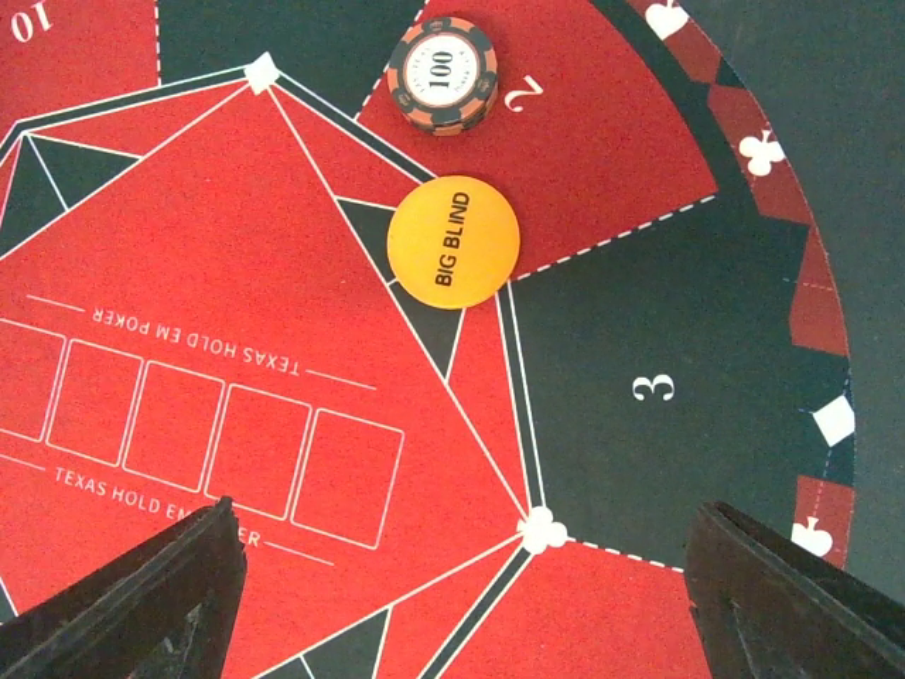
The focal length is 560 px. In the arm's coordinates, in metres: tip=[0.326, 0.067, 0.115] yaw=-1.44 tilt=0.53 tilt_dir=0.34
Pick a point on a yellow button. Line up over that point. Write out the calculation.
Yellow button: at (454, 227)
Spot straight below the gripper: (495, 453)
Offset right in the picture ≈ -0.014 m
Offset up in the picture ≈ 0.082 m
Picture right, in the arm's axes = (cos(yaw), sin(yaw)) = (cos(-1.44), sin(-1.44)) = (0.130, -0.991)
Picture up, in the arm's axes = (-sin(yaw), cos(yaw)) = (0.991, 0.130)
Move = offset right × picture right + offset up × picture up = -0.014 × (0.130, -0.991) + 0.082 × (0.991, 0.130) = (0.079, 0.025) m
Goal = tip + move = (0.326, 0.067) + (0.079, 0.025) = (0.405, 0.092) m
Length of the move = √(0.079² + 0.025²) = 0.083 m
Lined up before the move (within 0.02 m)? 0.083 ≥ 0.02, so no
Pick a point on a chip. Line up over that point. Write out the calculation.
Chip: at (441, 71)
Spot straight below the gripper: (495, 453)
Offset right in the picture ≈ -0.018 m
Offset up in the picture ≈ 0.137 m
Picture right, in the arm's axes = (cos(yaw), sin(yaw)) = (cos(-1.44), sin(-1.44)) = (0.130, -0.991)
Picture up, in the arm's axes = (-sin(yaw), cos(yaw)) = (0.991, 0.130)
Move = offset right × picture right + offset up × picture up = -0.018 × (0.130, -0.991) + 0.137 × (0.991, 0.130) = (0.133, 0.036) m
Goal = tip + move = (0.326, 0.067) + (0.133, 0.036) = (0.459, 0.103) m
Length of the move = √(0.133² + 0.036²) = 0.138 m
Lined up before the move (within 0.02 m)? 0.138 ≥ 0.02, so no
